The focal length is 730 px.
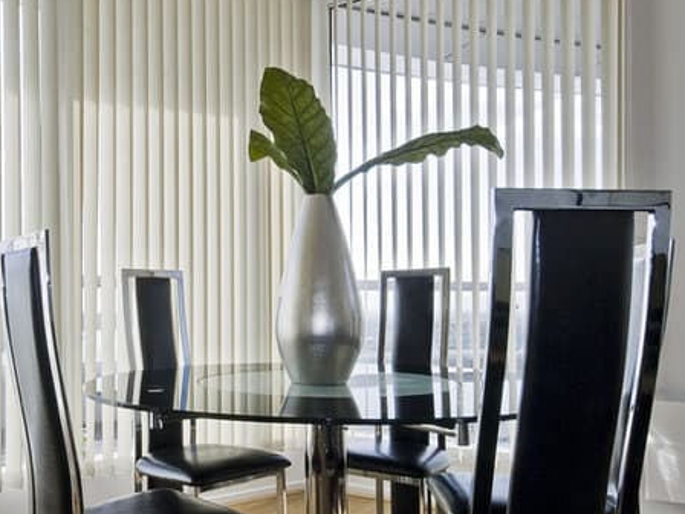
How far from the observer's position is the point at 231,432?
3.55m

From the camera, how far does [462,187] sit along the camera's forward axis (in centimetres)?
375

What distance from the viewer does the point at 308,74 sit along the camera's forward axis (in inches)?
167

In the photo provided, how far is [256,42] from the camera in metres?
3.94

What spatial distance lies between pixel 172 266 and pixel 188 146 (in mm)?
596

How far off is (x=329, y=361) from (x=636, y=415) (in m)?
0.93

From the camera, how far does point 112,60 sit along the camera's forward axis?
10.7ft

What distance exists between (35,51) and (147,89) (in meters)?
0.56

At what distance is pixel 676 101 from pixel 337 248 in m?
2.03

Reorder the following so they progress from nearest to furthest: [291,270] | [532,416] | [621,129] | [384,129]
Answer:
[532,416], [291,270], [621,129], [384,129]

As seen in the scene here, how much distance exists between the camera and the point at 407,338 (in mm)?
2868

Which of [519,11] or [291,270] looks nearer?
[291,270]

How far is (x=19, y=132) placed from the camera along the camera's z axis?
284 cm

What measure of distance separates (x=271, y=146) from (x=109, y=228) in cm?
141

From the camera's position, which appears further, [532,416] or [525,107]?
[525,107]

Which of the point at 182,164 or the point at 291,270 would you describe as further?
the point at 182,164

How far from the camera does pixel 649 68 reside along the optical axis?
343cm

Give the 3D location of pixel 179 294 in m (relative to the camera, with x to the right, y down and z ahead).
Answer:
(-0.64, 0.15, 2.80)

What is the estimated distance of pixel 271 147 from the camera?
6.66 ft

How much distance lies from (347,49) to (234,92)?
740mm

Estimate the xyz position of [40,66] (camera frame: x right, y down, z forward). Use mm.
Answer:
(-1268, -803, 2981)

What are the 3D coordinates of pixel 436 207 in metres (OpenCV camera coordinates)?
(0.44, -0.24, 3.82)

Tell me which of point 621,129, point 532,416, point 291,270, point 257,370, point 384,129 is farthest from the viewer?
point 384,129
